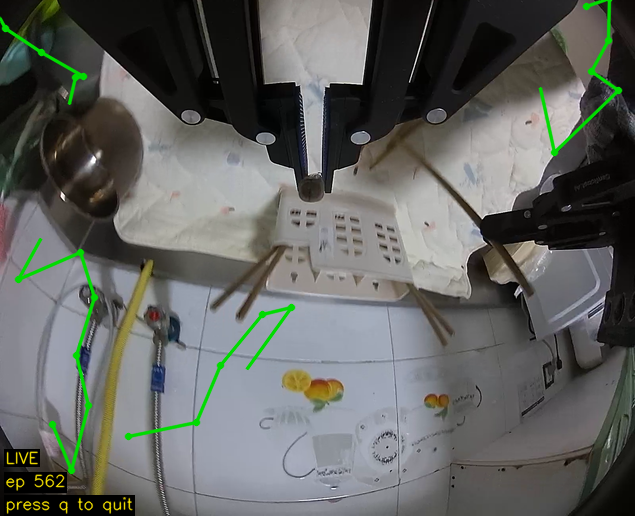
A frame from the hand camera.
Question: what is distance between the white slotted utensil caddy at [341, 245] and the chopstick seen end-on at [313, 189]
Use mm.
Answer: 187 millimetres.

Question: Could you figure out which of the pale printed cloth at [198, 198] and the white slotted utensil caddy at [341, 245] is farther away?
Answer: The pale printed cloth.

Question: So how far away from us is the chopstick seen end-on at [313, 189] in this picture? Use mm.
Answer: 125 millimetres.

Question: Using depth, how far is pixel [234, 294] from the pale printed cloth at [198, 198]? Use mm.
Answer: 173 millimetres.

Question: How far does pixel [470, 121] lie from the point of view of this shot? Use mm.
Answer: 254 millimetres.

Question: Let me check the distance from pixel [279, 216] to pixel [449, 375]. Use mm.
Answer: 450 millimetres.

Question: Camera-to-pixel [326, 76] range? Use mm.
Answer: 225 millimetres.

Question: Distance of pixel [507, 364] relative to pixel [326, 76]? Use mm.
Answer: 728 millimetres.

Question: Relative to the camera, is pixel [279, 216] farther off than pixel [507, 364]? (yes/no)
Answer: No.

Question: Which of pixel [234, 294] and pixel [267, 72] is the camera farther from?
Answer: Pixel [234, 294].

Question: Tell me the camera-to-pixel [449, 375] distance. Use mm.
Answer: 397 millimetres.

